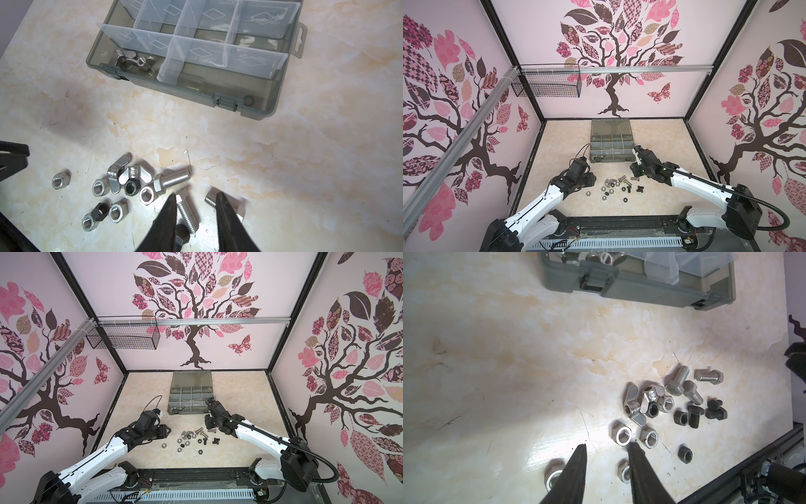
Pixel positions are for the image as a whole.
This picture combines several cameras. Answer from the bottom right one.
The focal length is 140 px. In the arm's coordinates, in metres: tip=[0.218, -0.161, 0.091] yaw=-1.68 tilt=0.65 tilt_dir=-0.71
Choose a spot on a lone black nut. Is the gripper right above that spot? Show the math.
Lone black nut: pixel (685, 455)
Going straight down, the gripper lands at: (577, 421)
Gap right in the image ≈ 0.179 m
Gap up in the image ≈ -0.069 m
Image right, in the arm's axes = (cos(yaw), sin(yaw)) = (cos(-1.68), sin(-1.68)) = (-0.109, -0.994)
Image up, in the arm's axes = (-sin(yaw), cos(yaw)) = (0.994, -0.109)
Move = gap right · image right + gap up · image up = 0.179 · (-0.109, -0.994) + (-0.069) · (0.994, -0.109) = (-0.088, -0.170) m
Target = tip + move = (0.218, -0.161) + (-0.088, -0.170) = (0.130, -0.331) m
Length of the move = √((-0.088)² + (-0.170)²) = 0.191 m
Lined up (within 0.02 m)? 0.191 ≥ 0.02, so no
